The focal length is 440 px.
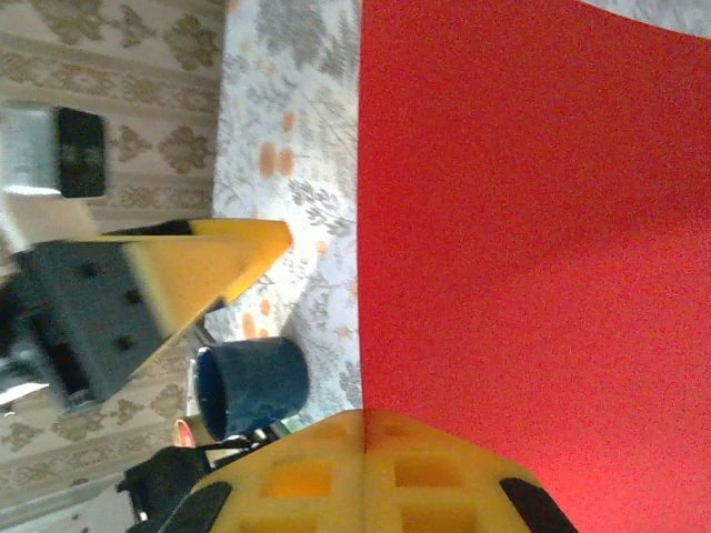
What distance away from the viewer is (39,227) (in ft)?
0.639

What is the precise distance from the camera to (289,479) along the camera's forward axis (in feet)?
0.233

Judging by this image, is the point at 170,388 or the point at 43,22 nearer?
the point at 43,22

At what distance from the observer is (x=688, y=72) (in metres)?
0.175

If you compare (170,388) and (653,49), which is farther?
(170,388)

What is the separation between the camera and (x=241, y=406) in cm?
38.3

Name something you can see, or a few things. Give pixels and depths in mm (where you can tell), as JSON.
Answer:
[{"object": "paper", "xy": [533, 244]}, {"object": "cup", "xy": [250, 383], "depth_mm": 390}]

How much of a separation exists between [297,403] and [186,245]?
307 mm

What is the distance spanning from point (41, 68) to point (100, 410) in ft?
1.596

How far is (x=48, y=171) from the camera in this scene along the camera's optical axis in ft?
0.619

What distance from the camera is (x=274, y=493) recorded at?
0.071m

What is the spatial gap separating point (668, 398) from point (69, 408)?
246mm

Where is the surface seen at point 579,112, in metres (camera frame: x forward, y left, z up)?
(0.200, -0.103, 0.071)

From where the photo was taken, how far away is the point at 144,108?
0.571 m

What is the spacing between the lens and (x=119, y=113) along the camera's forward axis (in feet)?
1.822

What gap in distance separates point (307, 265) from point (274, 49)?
0.227m

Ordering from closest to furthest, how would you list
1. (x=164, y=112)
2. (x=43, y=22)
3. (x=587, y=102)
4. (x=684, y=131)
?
1. (x=684, y=131)
2. (x=587, y=102)
3. (x=43, y=22)
4. (x=164, y=112)

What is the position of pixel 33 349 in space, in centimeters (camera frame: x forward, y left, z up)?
(15.7, 11.9, -3.0)
